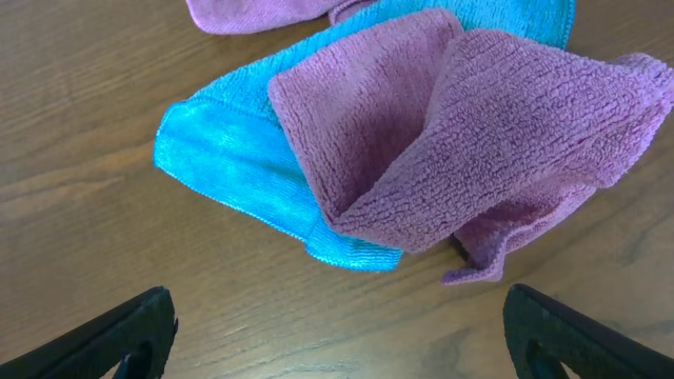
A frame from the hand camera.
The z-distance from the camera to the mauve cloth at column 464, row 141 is 14.4 cm.
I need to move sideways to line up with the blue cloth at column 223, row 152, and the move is 7.9 cm to the left.
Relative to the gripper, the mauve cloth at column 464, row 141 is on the right.
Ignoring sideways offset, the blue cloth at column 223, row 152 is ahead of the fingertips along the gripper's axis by 15.8 cm.
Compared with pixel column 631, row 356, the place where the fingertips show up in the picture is higher.
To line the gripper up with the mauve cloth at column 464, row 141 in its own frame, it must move 2.9 cm up.
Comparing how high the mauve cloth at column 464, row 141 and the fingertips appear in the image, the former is higher.
